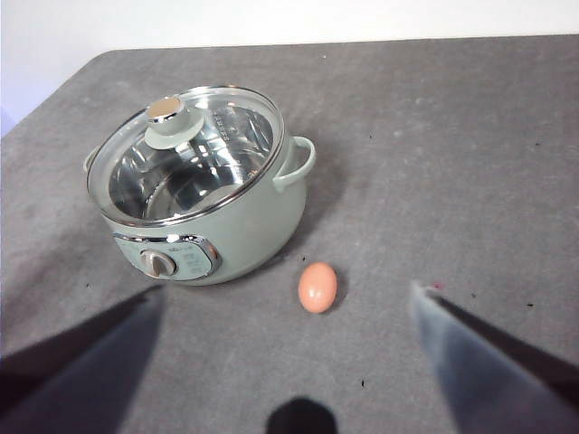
[request] If a horizontal line sweeps up the photo from its bottom edge, which would it touch first, the egg at (318,280) or the lid? Format: JSON
[reply] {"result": "the egg"}
[request] From the camera's view, which side of the egg at (318,280) should you push, left or right, to slide it away from the lid? Format: JSON
[reply] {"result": "left"}
[request] Would pushing the lid to the left, as seen from the camera, move it toward the egg at (318,280)? Format: JSON
[reply] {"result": "no"}
[request] If the items were listed from top to bottom as they appear in the image, would the lid come after the egg at (318,280)? Format: JSON
[reply] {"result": "no"}
